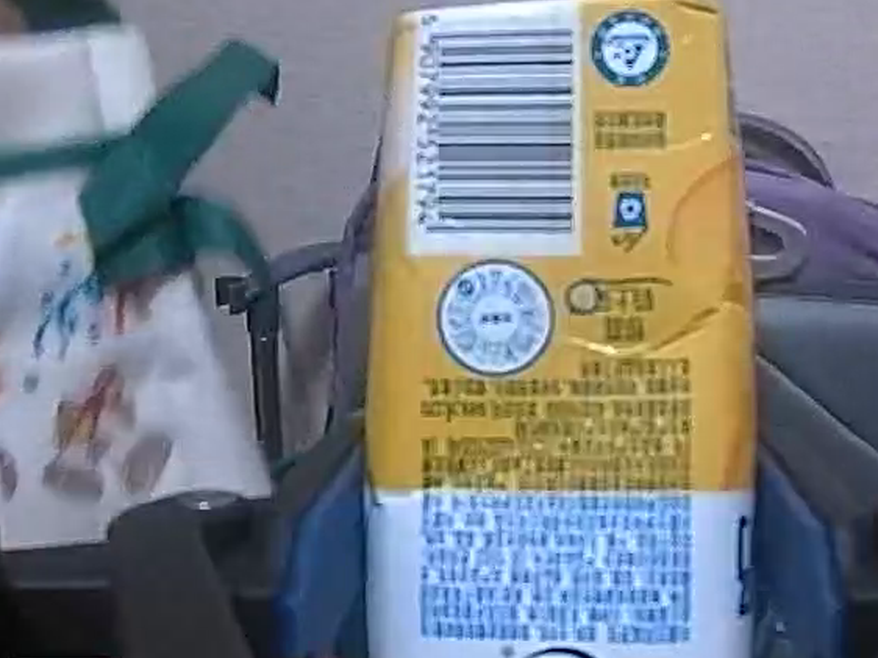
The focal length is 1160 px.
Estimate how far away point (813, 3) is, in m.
0.644
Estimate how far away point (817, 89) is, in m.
0.653
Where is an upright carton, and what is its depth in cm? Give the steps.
Location: (558, 368)
Edges: (367, 381), (753, 381)
Apparent span = 753 - 367 = 386 px
Physical span ≈ 3.9 cm
Distance from the camera = focal length * physical span / apparent span = 1160 * 3.9 / 386 = 11.7 cm
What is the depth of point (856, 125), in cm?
65.0
